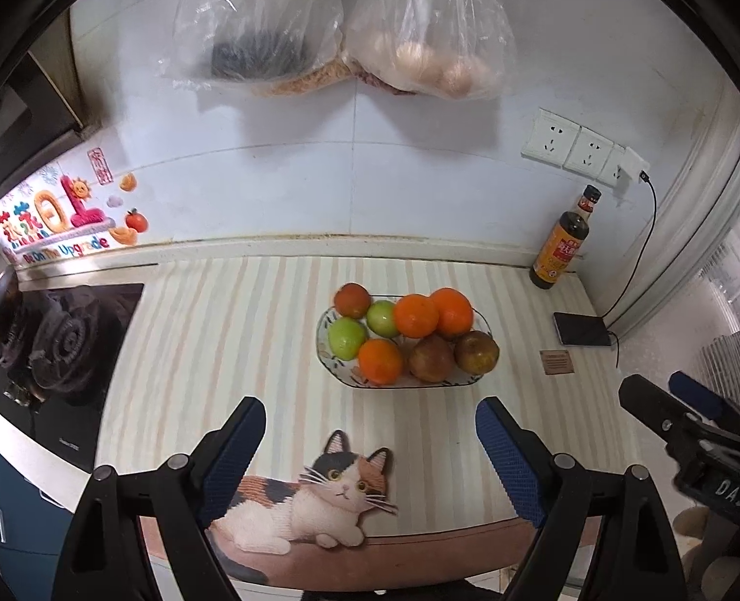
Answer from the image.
What's the distance from my viewpoint to the point at (552, 353)?
=> approx. 47.6 cm
Looking at this photo, what's the depth of the oval dish at (483, 321)?
=> approx. 47.7 cm
please estimate depth for the point at (436, 514)
=> approx. 31.6 cm
Please estimate how far the striped counter at (270, 335) lies from the point at (149, 121).
=> approx. 41.6 cm
Depth estimate for the striped counter at (270, 335), please.
=> approx. 46.4 cm
